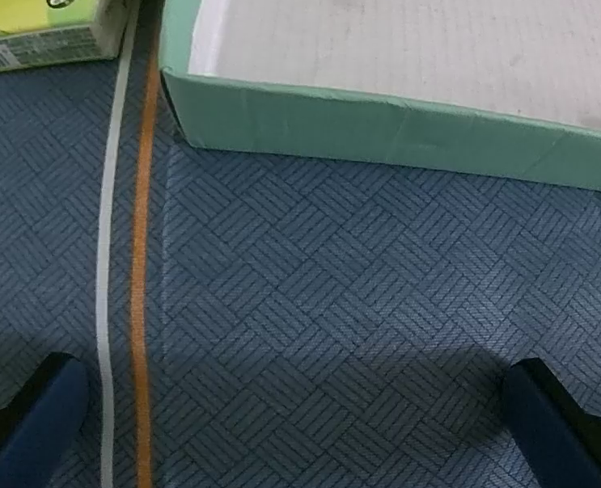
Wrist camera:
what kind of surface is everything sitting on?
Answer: dark blue cloth with a woven-look pattern
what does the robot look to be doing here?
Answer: probably picking or placing items near a box
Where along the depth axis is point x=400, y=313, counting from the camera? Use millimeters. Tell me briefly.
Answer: 110 mm from the camera.
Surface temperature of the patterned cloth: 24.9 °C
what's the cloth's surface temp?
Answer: 24.9 °C
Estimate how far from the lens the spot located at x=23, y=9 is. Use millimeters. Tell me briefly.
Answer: 112 mm from the camera.
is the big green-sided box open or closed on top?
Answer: open on top
